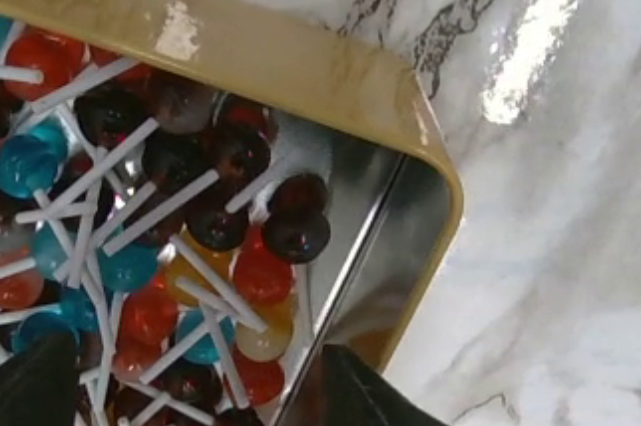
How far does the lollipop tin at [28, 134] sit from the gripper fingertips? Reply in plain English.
About 2.2 inches.
